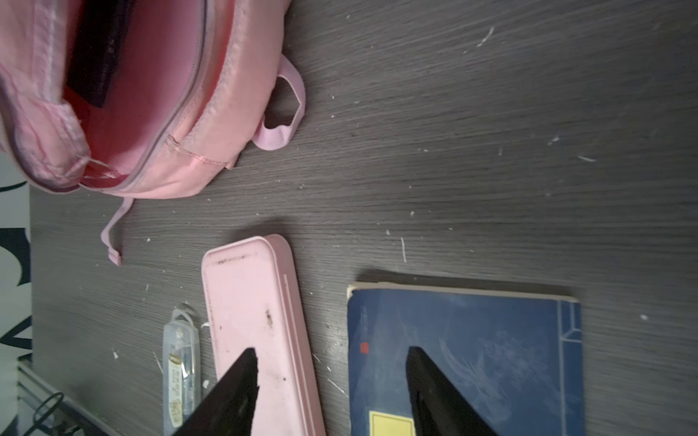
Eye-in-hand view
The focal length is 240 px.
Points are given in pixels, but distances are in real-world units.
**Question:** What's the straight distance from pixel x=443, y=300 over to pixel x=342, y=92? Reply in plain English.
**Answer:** The distance from pixel x=443, y=300 to pixel x=342, y=92 is 0.161 m.

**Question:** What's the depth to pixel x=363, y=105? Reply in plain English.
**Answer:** The z-distance from the camera to pixel x=363, y=105 is 0.187 m.

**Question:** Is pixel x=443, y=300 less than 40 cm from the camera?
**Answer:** yes

